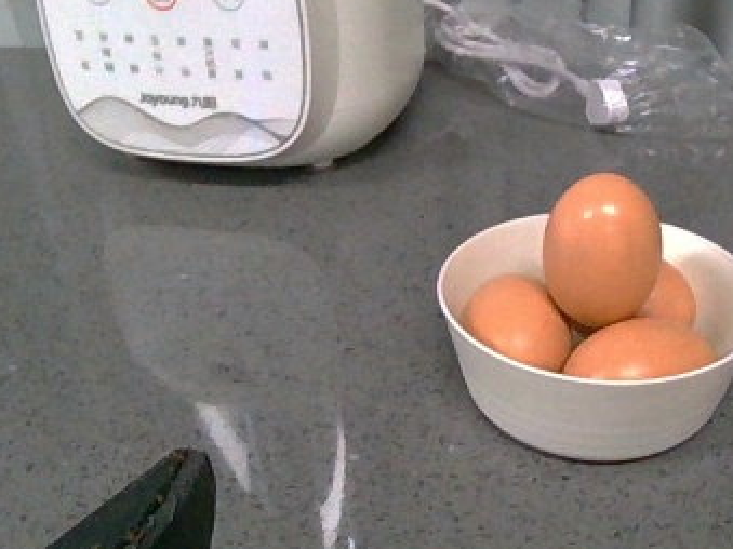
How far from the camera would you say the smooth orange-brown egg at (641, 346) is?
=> 289 millimetres
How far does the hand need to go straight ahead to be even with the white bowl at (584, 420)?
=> 146 millimetres
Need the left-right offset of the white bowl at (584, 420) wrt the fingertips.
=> right 27 millimetres
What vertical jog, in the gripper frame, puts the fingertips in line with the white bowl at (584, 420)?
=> down 111 millimetres
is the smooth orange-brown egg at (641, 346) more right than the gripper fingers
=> yes
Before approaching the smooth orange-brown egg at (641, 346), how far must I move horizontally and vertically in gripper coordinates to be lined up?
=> right 46 millimetres and down 94 millimetres
